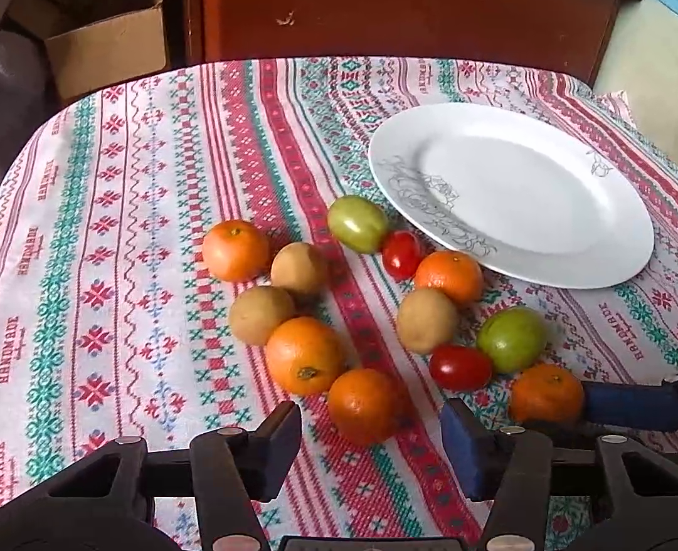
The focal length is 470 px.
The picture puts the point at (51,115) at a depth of 41 centimeters.
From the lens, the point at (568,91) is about 45 centimeters away.
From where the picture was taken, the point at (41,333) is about 20 centimeters away.
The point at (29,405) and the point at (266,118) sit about 26 centimeters from each other.
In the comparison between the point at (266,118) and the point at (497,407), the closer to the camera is the point at (497,407).
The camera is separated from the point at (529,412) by 17 centimeters.
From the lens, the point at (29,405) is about 17 centimeters away.
